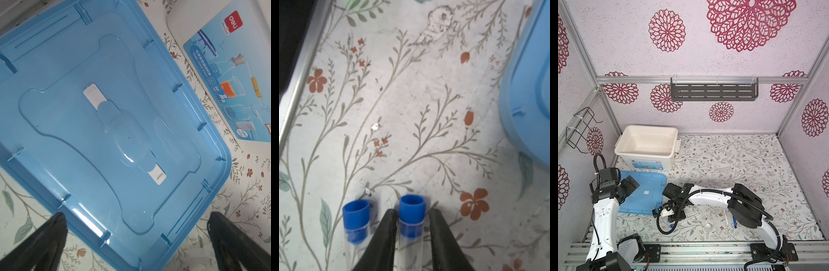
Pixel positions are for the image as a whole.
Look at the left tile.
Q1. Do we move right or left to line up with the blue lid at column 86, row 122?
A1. Left

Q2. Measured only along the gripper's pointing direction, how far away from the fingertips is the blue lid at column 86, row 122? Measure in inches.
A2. 4.8 inches

